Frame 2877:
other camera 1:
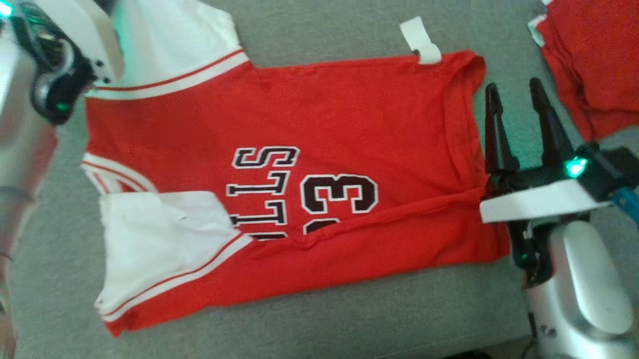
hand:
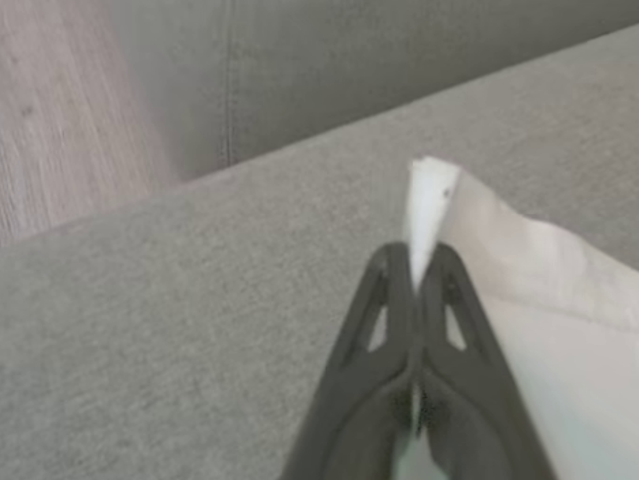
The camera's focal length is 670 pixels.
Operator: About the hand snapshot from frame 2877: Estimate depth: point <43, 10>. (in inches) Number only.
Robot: 29.8
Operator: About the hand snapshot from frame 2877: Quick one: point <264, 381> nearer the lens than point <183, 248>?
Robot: Yes.
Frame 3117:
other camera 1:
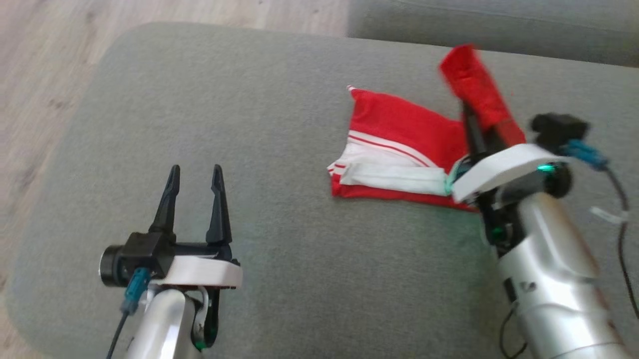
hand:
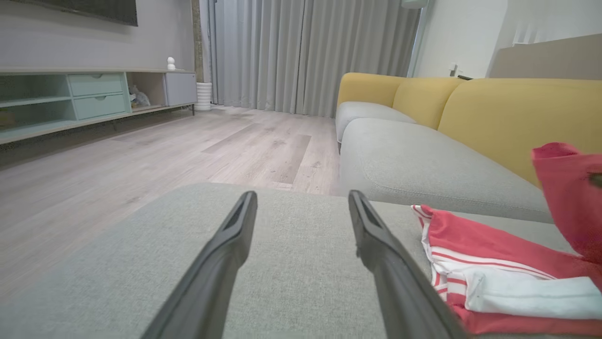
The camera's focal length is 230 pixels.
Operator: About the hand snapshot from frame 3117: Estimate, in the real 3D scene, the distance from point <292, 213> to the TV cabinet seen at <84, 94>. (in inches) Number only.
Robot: 74.2
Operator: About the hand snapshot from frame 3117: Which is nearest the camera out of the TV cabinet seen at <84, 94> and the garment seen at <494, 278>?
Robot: garment
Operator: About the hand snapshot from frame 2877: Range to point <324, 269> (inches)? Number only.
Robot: 7.6
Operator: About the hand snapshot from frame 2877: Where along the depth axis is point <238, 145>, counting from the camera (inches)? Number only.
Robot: 14.6
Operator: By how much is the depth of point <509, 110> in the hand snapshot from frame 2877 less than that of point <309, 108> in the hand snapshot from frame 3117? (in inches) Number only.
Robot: 131.9
